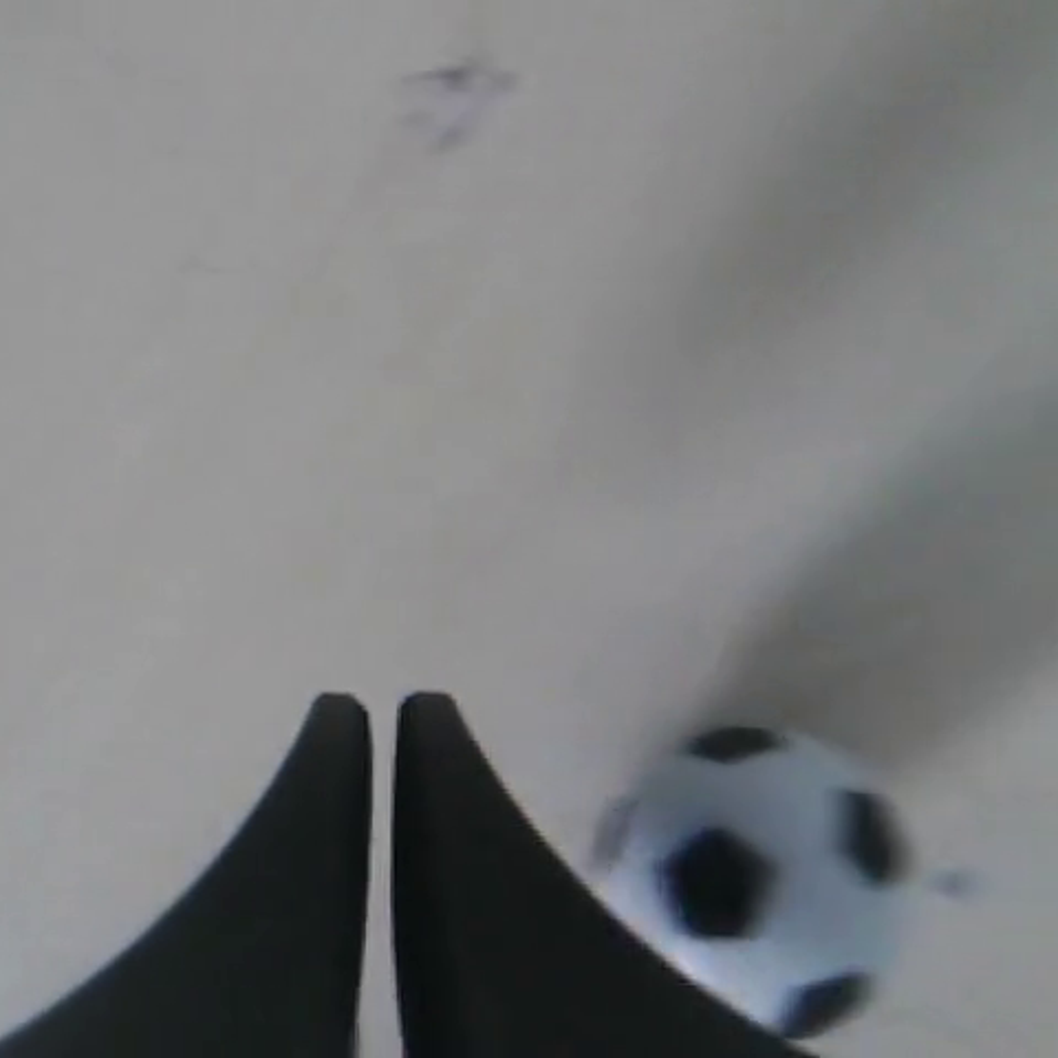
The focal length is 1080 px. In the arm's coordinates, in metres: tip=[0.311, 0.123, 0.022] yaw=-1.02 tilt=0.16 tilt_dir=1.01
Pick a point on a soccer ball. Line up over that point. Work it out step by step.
Soccer ball: pixel (761, 876)
Where the gripper would land: (401, 675)
Offset right in the picture ≈ 0.039 m
Offset up in the picture ≈ -0.007 m
Picture right, in the arm's axes = (cos(yaw), sin(yaw)) = (cos(-1.02), sin(-1.02)) = (0.523, -0.852)
Picture up, in the arm's axes = (-sin(yaw), cos(yaw)) = (0.852, 0.523)
Move = offset right * picture right + offset up * picture up = 0.039 * (0.523, -0.852) + (-0.007) * (0.852, 0.523) = (0.014, -0.037) m
Target = tip + move = (0.311, 0.123) + (0.014, -0.037) = (0.325, 0.086) m
Distance to move = sqrt(0.014^2 + (-0.037)^2) = 0.040 m
Lined up already (within 0.02 m)? 0.040 >= 0.02, so no
